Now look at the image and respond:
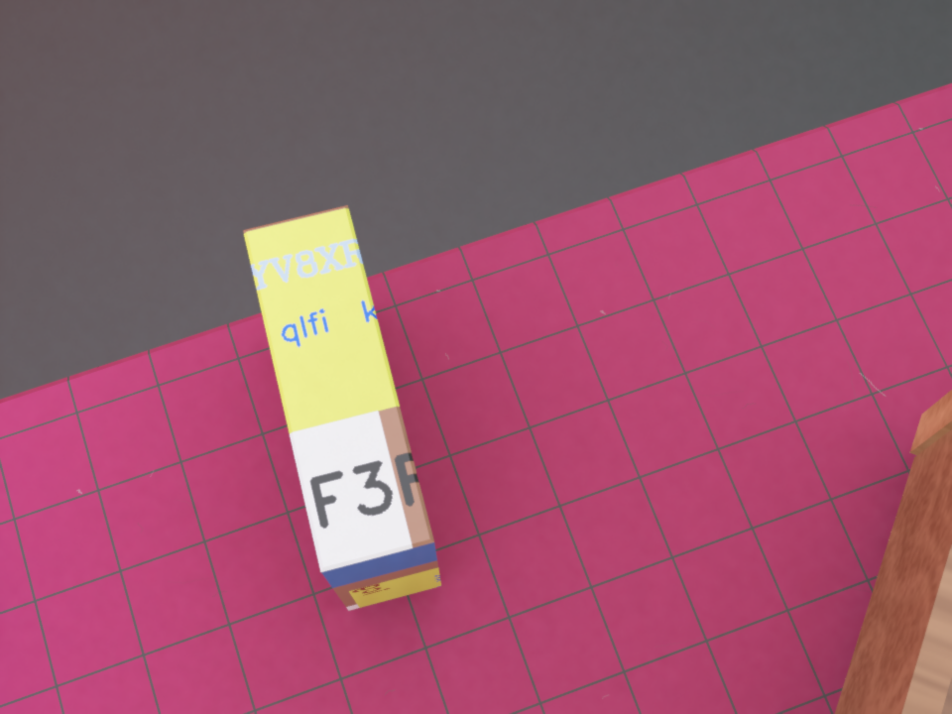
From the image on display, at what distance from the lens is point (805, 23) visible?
1499mm

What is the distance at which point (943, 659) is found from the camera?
28.6 cm

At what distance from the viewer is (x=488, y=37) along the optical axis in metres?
1.493

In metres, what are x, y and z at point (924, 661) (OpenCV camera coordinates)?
(0.099, 0.067, 0.286)

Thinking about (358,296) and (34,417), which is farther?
(34,417)

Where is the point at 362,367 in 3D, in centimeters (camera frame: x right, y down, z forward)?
(-2.7, 0.2, 30.9)

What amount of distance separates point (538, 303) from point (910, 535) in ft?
0.410

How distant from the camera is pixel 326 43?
4.888 feet

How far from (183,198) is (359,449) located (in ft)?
3.871

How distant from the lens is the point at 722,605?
0.361 meters

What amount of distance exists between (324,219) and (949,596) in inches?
6.74

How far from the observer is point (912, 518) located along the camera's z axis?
337 millimetres

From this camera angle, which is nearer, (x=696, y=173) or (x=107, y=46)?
(x=696, y=173)

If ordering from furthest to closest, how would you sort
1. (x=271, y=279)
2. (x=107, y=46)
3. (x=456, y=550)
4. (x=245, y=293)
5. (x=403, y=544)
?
(x=107, y=46) > (x=245, y=293) > (x=456, y=550) > (x=271, y=279) > (x=403, y=544)

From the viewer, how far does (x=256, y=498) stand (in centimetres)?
37.0

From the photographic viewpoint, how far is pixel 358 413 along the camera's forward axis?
0.305 metres

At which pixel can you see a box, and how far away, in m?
(342, 410), 0.305 m

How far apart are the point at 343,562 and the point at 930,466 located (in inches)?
6.19
